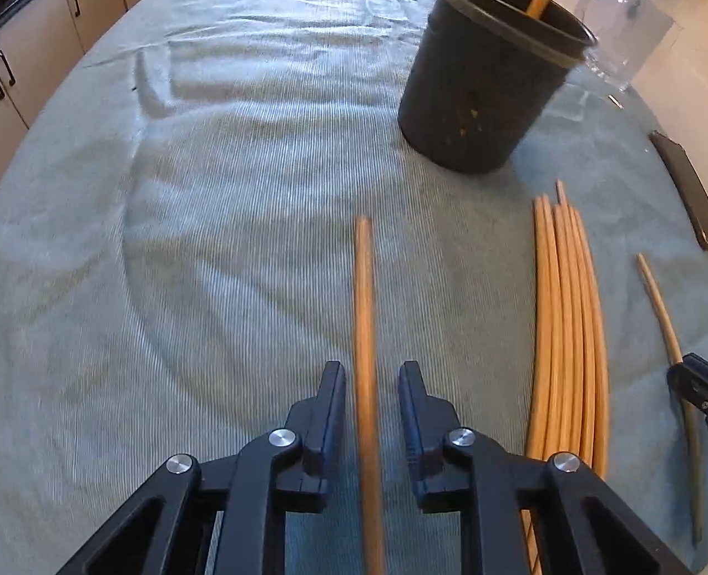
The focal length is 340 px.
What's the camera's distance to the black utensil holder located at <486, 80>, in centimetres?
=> 12.1 centimetres
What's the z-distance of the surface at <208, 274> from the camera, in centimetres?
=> 13.8 centimetres
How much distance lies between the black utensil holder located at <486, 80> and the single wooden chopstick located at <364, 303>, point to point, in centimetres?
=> 11.3 centimetres
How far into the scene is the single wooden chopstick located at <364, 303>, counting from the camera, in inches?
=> 5.6 inches
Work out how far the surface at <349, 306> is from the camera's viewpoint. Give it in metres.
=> 0.142 metres
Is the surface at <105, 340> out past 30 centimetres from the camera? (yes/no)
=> no
